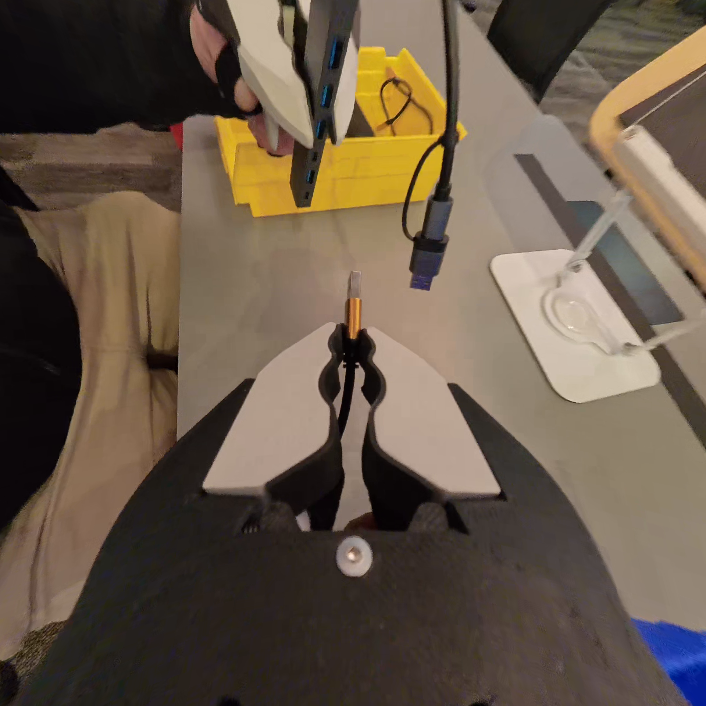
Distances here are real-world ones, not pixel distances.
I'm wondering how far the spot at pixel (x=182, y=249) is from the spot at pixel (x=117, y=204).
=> 0.108 metres
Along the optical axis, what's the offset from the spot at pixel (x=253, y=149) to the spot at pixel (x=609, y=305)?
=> 0.114 metres
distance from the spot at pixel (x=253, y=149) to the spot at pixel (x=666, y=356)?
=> 0.585 metres
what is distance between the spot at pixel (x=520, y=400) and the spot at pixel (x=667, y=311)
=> 0.317 metres
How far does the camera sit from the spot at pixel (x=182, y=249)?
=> 0.360 metres
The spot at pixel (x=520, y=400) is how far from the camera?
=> 0.343 metres
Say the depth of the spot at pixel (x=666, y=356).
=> 0.406 metres
